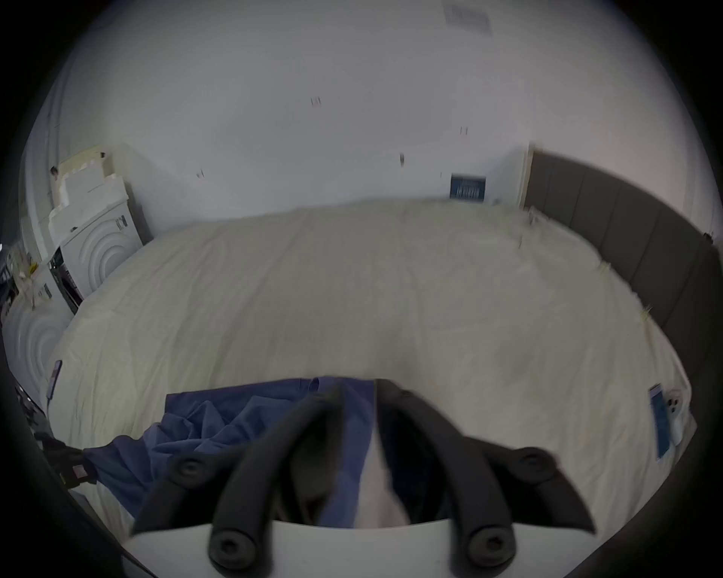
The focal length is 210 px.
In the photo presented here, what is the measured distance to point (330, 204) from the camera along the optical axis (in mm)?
913

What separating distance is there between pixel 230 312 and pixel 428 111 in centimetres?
96.8

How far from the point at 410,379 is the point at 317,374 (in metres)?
0.11

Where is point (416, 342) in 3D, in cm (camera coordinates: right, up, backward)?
(7.4, -7.2, -27.7)

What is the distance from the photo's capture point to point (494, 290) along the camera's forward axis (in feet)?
1.13

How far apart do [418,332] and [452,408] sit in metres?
0.12

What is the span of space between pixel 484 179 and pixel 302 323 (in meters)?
0.99

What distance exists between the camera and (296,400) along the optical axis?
21.9 cm

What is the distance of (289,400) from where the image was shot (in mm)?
219

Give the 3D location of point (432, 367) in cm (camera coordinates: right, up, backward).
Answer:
(8.7, -9.8, -24.7)

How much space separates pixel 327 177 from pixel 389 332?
0.79m

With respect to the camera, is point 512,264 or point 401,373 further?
point 512,264

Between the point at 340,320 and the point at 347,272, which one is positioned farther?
the point at 347,272

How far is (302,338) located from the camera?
296mm

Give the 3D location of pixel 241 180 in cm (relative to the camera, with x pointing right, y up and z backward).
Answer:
(-56.5, 51.4, -82.1)

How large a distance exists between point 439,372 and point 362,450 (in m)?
0.13

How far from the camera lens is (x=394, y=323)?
0.31 meters

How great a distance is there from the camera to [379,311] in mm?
330

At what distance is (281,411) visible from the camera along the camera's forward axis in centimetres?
20.7

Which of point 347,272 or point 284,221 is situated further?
point 284,221

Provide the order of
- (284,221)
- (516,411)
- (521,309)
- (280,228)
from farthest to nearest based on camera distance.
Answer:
(284,221) > (280,228) > (521,309) > (516,411)

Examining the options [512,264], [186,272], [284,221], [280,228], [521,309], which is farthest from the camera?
[284,221]

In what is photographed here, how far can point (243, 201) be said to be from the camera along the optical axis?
34.90 inches
